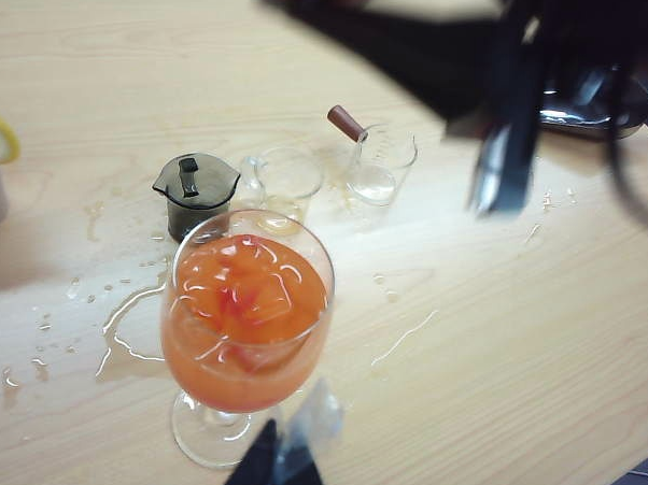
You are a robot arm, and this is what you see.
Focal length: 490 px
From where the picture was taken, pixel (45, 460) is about 31.5 centimetres away.
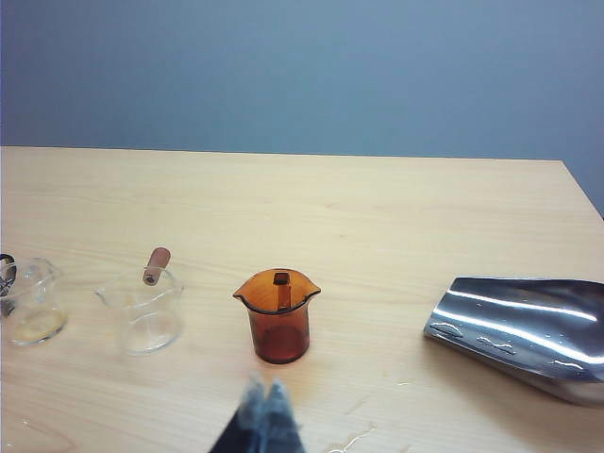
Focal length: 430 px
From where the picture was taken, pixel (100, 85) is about 80.0 centimetres away.
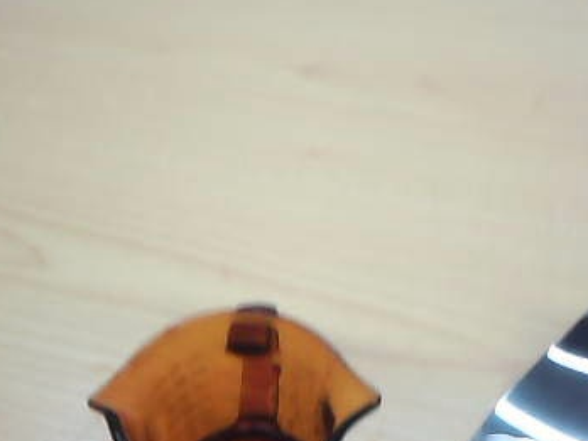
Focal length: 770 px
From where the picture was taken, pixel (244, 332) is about 21.0 centimetres away.
